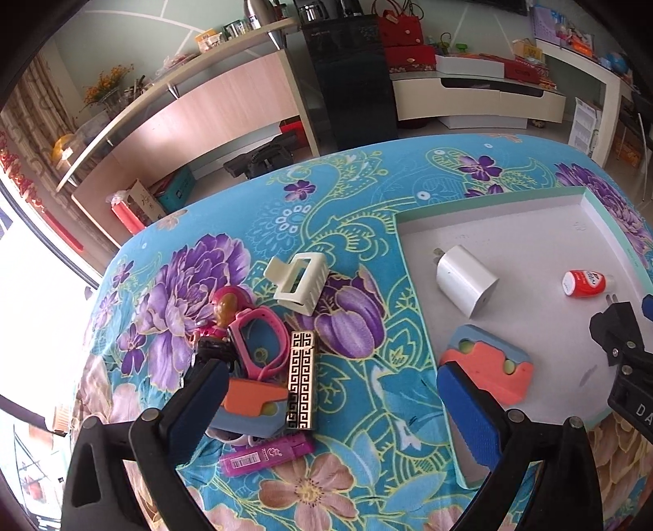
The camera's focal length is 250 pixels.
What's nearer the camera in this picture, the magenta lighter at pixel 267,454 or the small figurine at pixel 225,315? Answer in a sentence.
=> Of the magenta lighter at pixel 267,454 and the small figurine at pixel 225,315, nearest the camera position is the magenta lighter.
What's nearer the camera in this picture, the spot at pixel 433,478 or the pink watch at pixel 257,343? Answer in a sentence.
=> Of the spot at pixel 433,478 and the pink watch at pixel 257,343, nearest the camera position is the spot at pixel 433,478.
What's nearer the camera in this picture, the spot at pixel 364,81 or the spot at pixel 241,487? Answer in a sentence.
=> Of the spot at pixel 364,81 and the spot at pixel 241,487, nearest the camera position is the spot at pixel 241,487.
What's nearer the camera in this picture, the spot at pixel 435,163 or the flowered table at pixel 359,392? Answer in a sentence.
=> Of the spot at pixel 435,163 and the flowered table at pixel 359,392, nearest the camera position is the flowered table at pixel 359,392.
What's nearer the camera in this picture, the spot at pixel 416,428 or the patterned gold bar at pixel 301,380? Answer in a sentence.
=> Of the spot at pixel 416,428 and the patterned gold bar at pixel 301,380, nearest the camera position is the spot at pixel 416,428.
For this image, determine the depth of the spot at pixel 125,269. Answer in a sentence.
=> The camera depth at the spot at pixel 125,269 is 0.354 m.
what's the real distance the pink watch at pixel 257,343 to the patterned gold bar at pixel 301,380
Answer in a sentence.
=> The 3D distance between the pink watch at pixel 257,343 and the patterned gold bar at pixel 301,380 comes to 0.064 m.
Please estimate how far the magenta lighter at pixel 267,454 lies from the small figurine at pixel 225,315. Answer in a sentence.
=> The magenta lighter at pixel 267,454 and the small figurine at pixel 225,315 are 0.120 m apart.
